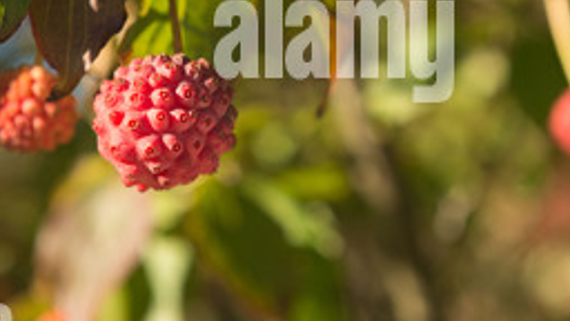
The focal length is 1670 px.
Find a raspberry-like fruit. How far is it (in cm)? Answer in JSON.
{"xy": [163, 121], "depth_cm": 24.5}
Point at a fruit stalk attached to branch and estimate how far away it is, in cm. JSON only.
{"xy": [566, 36], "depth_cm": 38.0}
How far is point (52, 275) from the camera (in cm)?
38.3
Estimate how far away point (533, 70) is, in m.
0.399
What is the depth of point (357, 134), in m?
0.432
